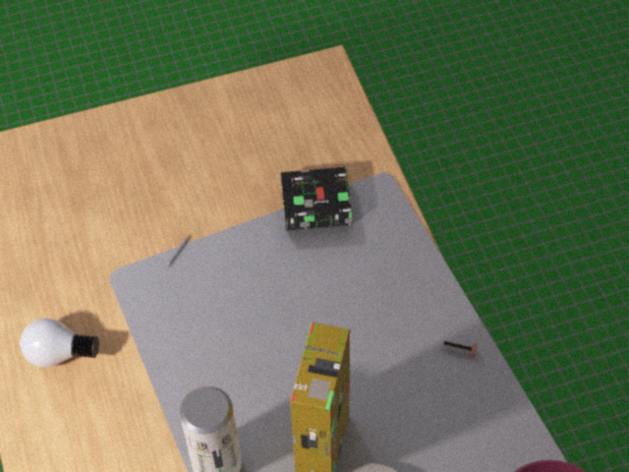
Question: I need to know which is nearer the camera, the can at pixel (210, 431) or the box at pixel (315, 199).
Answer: the can

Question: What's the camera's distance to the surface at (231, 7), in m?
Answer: 2.95m

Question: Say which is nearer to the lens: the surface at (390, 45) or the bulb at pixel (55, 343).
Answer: the bulb at pixel (55, 343)

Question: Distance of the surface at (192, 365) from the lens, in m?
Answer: 1.39m

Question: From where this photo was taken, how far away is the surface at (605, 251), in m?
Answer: 2.52m

